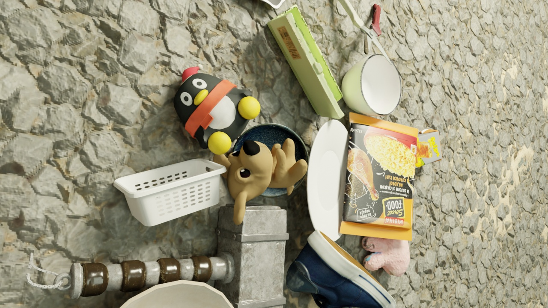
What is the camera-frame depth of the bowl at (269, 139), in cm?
60.4
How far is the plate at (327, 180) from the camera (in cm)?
67.7
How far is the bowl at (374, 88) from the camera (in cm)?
74.5
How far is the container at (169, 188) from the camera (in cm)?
51.3
